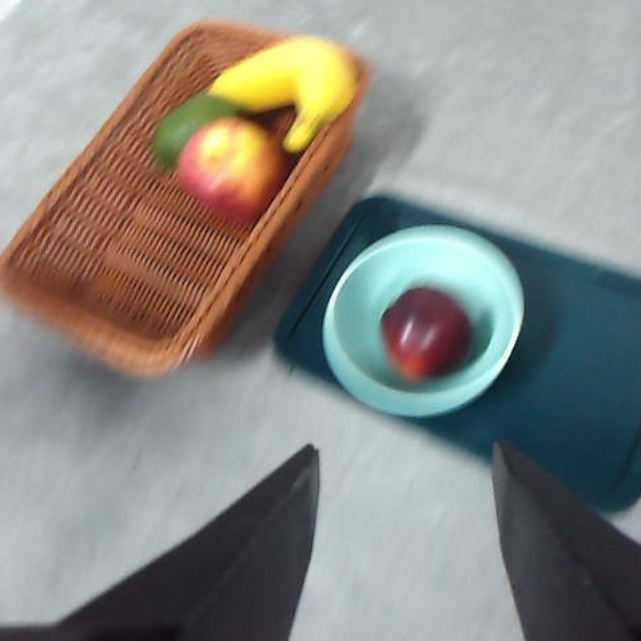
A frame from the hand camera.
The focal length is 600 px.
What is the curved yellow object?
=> It is a banana.
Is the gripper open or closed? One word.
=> Open
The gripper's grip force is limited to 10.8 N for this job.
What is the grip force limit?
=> The grip force limit is 10.8 N.
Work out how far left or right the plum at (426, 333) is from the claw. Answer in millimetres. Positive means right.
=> 14
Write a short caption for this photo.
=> A gripper hovers over a wicker basket of fruit and a pale turquoise bowl on a dark teal tray.
